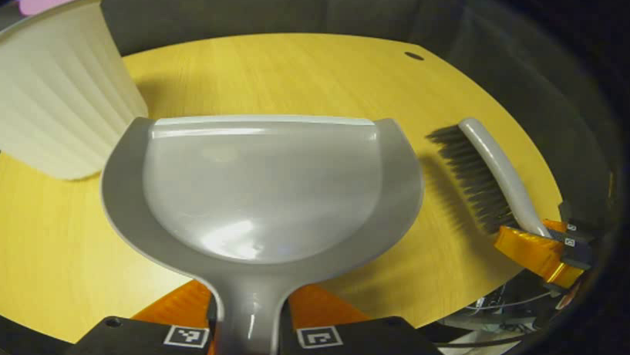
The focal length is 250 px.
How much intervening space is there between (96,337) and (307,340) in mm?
74

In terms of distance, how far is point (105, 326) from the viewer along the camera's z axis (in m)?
0.05

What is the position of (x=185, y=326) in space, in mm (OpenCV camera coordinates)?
(-42, 61, 62)

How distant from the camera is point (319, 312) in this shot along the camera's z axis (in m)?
0.09

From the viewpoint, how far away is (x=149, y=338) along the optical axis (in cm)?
5.0

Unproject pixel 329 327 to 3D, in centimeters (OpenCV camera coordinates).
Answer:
(0.9, 6.2, 7.5)

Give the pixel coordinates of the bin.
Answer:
[41,94]

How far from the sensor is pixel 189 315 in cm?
7.5

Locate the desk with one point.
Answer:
(68, 248)

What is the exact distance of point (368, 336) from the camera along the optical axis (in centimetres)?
6.8

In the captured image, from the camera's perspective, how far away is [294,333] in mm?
71

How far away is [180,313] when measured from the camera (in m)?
0.07

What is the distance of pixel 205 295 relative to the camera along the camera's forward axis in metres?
0.09
